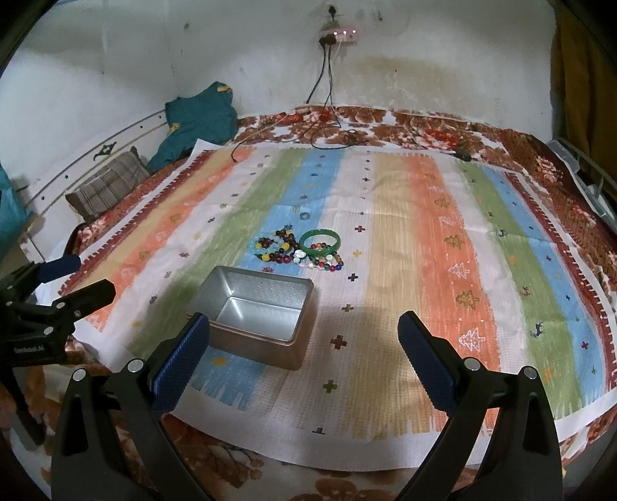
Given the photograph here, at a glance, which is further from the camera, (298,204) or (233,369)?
(298,204)

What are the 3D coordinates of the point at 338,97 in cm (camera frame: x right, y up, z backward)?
(14.4, 72.9, -94.2)

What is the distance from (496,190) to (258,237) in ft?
2.243

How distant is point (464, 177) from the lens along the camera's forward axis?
0.578 m

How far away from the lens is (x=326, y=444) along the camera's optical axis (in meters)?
0.175

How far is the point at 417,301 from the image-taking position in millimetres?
315

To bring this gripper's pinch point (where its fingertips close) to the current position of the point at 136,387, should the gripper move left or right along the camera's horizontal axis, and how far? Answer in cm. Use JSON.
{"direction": "left", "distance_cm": 5.6}

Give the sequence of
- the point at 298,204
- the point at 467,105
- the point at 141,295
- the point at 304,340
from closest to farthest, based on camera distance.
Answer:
the point at 304,340, the point at 141,295, the point at 298,204, the point at 467,105

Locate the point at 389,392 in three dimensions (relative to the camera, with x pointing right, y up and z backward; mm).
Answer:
(91, -158, -221)

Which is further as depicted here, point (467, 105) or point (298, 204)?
point (467, 105)

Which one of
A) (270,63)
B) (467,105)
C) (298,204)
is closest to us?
(298,204)

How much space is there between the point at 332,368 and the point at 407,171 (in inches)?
22.50

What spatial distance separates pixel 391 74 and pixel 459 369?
115.1 cm

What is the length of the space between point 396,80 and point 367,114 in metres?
0.230

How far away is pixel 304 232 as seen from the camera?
457 mm

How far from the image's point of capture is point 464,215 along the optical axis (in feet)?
1.477

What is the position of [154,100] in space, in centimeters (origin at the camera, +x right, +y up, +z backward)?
(-85.3, 83.8, -90.4)

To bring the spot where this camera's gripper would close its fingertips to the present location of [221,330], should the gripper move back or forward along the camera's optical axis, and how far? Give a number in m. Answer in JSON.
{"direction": "forward", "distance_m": 0.113}

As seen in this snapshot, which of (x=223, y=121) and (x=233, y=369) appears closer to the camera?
(x=233, y=369)

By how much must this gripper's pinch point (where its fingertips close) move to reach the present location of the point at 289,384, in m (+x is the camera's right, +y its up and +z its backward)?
(-0.022, -0.114, -0.109)

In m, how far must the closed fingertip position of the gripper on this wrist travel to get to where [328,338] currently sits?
0.170

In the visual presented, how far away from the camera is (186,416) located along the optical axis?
191mm

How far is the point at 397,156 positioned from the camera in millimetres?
690

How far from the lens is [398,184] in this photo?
1.824 ft

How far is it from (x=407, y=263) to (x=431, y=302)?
8.2 centimetres

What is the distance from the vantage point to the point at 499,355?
0.733ft

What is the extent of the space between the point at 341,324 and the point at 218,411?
0.189 m
